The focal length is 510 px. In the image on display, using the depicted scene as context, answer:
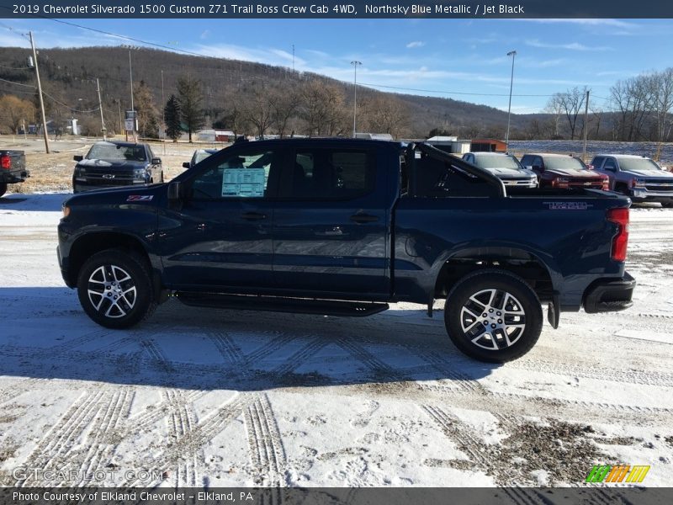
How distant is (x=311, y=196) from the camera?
4.75 m

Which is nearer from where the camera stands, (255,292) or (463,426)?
(463,426)

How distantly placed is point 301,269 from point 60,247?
2630 millimetres

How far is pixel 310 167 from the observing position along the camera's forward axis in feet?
15.8

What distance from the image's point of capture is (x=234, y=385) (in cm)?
401

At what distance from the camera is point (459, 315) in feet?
14.6

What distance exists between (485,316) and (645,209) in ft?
49.8

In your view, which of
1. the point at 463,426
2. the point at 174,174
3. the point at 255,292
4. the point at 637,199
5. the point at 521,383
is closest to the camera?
the point at 463,426

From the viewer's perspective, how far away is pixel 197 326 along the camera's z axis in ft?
17.7

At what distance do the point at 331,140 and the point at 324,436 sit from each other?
273 cm

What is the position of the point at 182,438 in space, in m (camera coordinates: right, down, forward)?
(-0.98, 1.19, 3.26)

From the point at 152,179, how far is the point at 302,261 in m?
11.9

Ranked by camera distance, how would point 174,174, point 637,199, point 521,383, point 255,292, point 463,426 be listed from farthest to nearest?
point 174,174 > point 637,199 > point 255,292 > point 521,383 > point 463,426

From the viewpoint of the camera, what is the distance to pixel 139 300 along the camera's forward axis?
5086mm

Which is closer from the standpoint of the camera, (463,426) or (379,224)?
(463,426)

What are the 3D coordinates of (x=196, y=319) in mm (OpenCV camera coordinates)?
(-1551, 741, 5660)

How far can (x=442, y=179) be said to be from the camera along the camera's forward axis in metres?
4.77

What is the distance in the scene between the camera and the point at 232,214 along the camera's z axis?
485 centimetres

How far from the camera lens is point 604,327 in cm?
553

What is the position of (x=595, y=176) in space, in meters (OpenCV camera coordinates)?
(8.52, -2.51, 16.83)

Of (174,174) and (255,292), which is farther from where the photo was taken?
(174,174)

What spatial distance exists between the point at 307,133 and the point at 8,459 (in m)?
64.6

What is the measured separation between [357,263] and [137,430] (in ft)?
7.33
